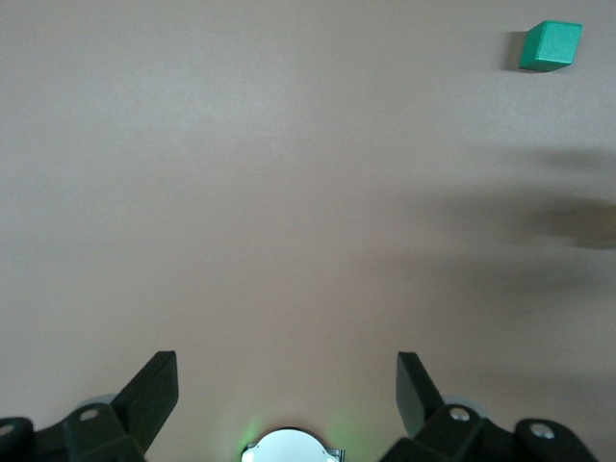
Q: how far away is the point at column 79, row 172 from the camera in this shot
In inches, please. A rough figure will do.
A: About 25 in
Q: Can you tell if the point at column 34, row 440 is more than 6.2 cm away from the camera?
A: Yes
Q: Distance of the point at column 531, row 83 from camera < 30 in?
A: Yes
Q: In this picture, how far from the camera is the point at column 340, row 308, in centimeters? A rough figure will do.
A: About 65 cm
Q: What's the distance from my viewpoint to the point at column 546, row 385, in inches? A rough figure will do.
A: About 26 in
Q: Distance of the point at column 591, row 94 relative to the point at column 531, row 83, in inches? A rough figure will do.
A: About 3 in
